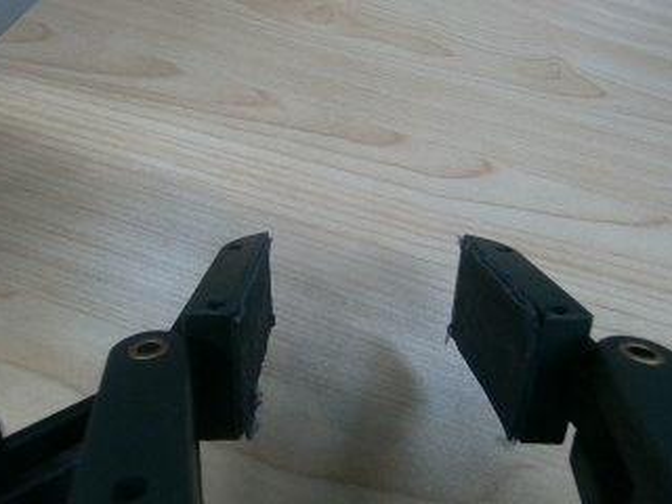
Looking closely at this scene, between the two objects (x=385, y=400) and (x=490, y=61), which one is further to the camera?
(x=490, y=61)

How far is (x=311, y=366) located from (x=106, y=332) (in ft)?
0.173

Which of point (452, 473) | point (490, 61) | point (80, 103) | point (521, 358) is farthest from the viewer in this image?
point (490, 61)

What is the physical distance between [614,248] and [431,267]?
6.6 centimetres

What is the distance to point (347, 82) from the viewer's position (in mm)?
174

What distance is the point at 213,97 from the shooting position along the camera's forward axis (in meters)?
0.159

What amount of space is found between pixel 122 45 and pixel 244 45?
4.5 centimetres

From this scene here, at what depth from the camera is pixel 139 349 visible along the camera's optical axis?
66mm

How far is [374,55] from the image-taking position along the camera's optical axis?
18.5 cm

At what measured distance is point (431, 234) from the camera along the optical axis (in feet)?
0.475

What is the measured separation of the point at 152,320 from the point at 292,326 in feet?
0.120

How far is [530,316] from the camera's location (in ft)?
0.234

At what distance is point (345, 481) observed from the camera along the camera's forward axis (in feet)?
0.344

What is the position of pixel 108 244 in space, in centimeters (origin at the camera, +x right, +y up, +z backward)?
(-6.4, 0.2, -12.5)

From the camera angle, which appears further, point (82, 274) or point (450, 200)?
point (450, 200)

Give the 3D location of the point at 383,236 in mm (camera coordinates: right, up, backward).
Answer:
(14, 5, -141)

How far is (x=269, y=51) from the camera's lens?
6.94 inches

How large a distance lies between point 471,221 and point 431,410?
0.063 meters

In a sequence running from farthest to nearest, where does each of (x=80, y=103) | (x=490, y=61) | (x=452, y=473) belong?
(x=490, y=61) > (x=80, y=103) > (x=452, y=473)

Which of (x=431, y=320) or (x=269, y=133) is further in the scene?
(x=269, y=133)

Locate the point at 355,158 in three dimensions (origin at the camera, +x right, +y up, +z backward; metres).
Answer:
(0.007, 0.032, -0.156)

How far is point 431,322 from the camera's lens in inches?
5.09

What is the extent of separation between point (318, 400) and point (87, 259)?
7.3 centimetres
